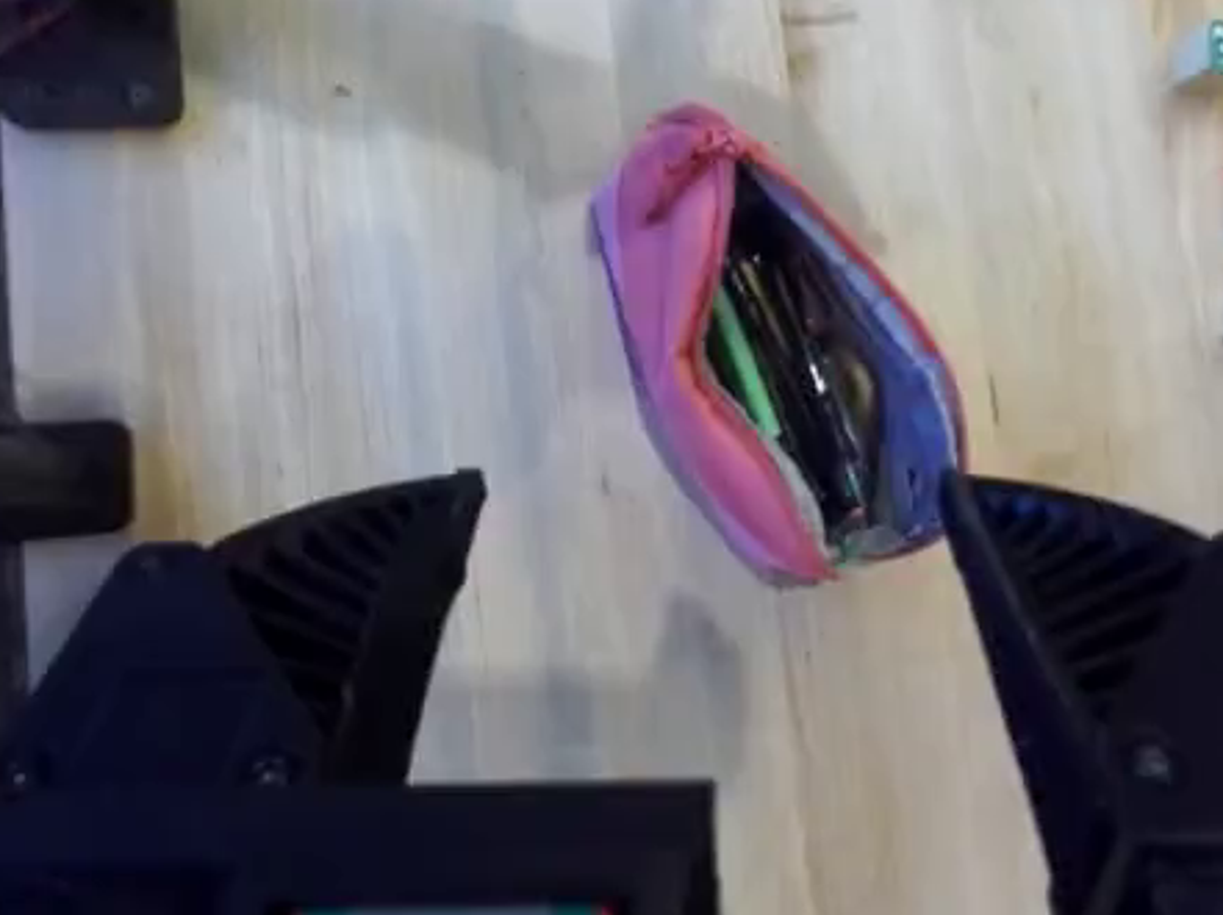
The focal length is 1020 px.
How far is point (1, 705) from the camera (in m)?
1.162
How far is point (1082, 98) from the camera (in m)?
0.578
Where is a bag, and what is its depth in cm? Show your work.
Location: (797, 395)
Opposite edges: (618, 170), (913, 545)
Apparent size = sqrt((913 - 618)^2 + (545 - 170)^2) = 477 px
True size ≈ 21.8 cm
Distance = focal length * true size / apparent size = 1020 * 21.8 / 477 = 46.6 cm
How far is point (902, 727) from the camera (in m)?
0.499
